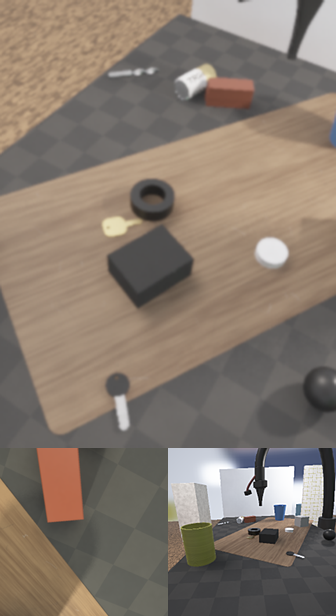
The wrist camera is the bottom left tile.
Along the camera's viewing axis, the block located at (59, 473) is 4.6 inches out.
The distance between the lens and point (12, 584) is 7.0 inches.
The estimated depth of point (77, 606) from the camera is 7.5 inches.
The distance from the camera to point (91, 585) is 7.2 inches.
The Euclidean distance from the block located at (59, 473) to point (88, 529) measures 2.5 inches.
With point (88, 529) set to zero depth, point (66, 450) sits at -2.0 inches.
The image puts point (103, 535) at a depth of 6.6 inches.
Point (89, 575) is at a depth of 7.1 inches.
